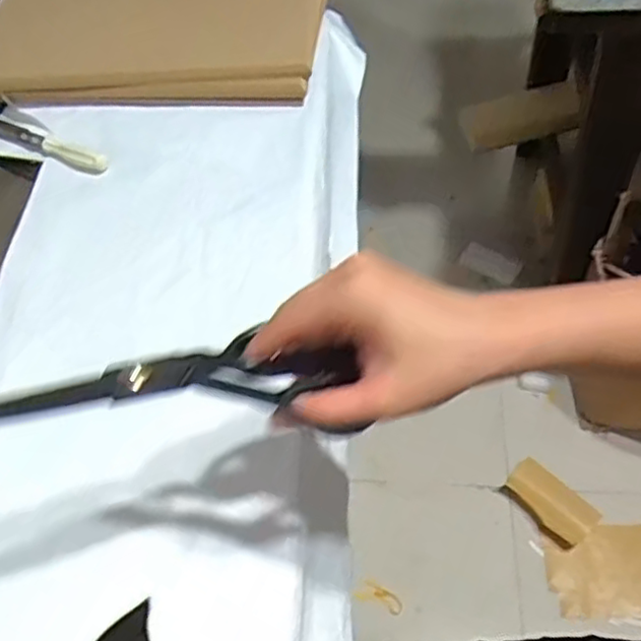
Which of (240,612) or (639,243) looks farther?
(639,243)

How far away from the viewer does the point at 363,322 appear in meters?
0.342

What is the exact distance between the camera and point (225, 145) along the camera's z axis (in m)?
0.691

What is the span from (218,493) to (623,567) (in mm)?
874

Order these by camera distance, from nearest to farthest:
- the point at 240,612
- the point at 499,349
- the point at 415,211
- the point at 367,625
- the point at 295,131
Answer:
the point at 499,349
the point at 240,612
the point at 295,131
the point at 367,625
the point at 415,211

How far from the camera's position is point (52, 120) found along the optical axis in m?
0.718

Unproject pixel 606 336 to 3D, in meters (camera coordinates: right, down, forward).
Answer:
(0.155, 0.008, 0.370)

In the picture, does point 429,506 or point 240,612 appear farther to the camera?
point 429,506

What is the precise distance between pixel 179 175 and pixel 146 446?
12.07 inches

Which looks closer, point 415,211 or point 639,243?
point 639,243

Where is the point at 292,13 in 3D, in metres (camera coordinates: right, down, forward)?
(-0.032, -0.344, 0.749)

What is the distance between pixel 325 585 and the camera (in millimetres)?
467

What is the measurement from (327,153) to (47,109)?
305 mm

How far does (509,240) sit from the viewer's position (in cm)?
172.1

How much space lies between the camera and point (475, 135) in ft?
5.131

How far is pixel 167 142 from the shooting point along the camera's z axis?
0.690 meters

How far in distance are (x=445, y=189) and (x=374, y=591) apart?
3.237ft

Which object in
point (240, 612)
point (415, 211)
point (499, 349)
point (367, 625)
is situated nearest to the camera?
point (499, 349)

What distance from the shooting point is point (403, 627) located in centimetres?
108.2

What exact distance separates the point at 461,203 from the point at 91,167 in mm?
1191

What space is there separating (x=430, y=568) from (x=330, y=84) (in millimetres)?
766

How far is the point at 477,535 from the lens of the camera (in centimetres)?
113.4

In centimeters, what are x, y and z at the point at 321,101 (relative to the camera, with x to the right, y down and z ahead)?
(0.1, -24.0, 73.3)
